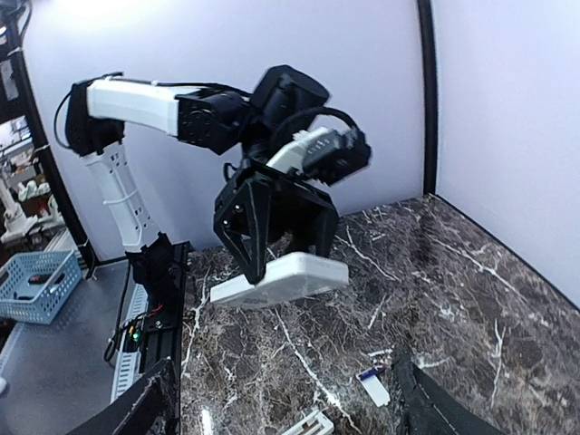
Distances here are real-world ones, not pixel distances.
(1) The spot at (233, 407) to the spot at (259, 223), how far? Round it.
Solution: Looks like 31 cm.
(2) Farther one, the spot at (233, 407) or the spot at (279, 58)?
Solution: The spot at (279, 58) is further away.
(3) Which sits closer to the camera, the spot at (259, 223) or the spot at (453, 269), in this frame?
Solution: The spot at (259, 223) is in front.
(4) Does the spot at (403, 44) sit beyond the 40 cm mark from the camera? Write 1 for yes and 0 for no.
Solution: 1
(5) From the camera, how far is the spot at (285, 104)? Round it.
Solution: It's about 30 cm away.
